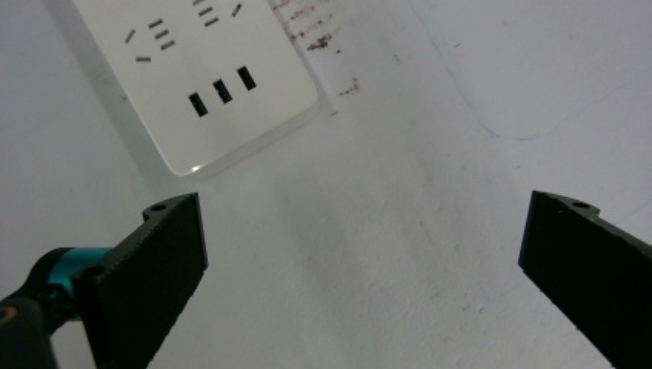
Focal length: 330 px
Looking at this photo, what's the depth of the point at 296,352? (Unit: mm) 197
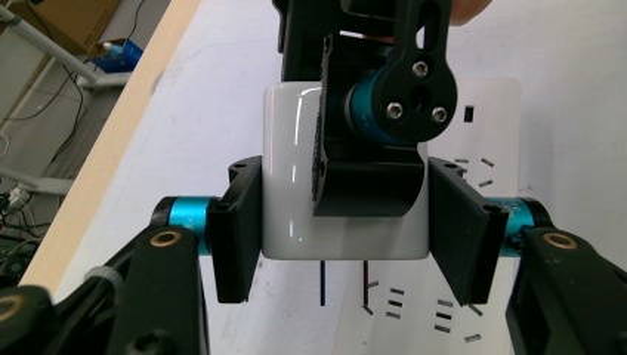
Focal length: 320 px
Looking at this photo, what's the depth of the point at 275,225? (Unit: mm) 81
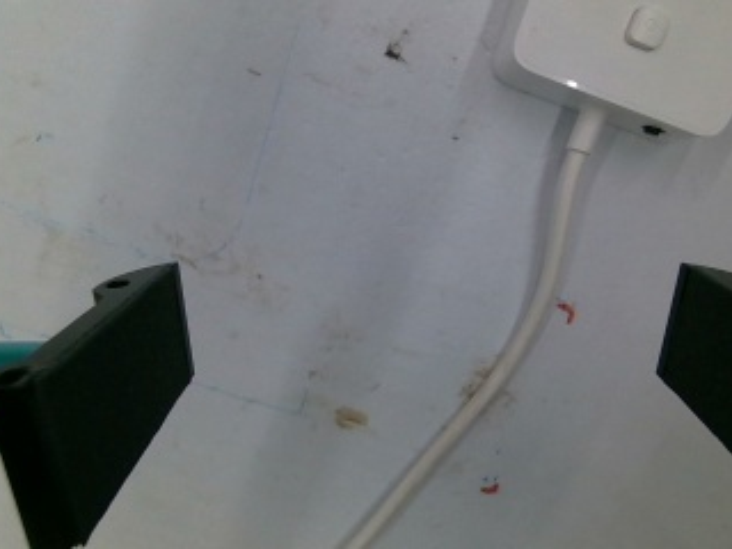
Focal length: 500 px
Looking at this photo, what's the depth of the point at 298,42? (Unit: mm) 202
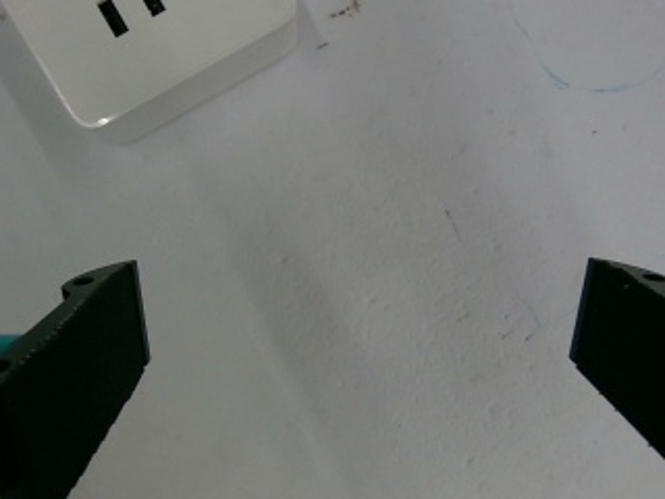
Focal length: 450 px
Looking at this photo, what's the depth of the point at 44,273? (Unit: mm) 174
